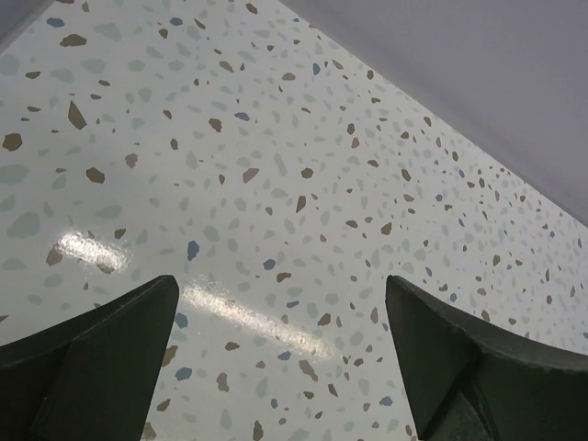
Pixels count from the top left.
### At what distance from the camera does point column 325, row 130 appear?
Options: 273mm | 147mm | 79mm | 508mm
508mm

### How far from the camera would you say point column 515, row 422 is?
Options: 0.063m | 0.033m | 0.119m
0.063m

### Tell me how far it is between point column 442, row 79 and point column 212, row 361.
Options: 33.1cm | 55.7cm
55.7cm

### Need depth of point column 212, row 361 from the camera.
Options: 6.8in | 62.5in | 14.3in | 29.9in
14.3in

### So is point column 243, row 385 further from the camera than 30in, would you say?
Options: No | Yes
No

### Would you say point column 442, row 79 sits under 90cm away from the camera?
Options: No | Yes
Yes

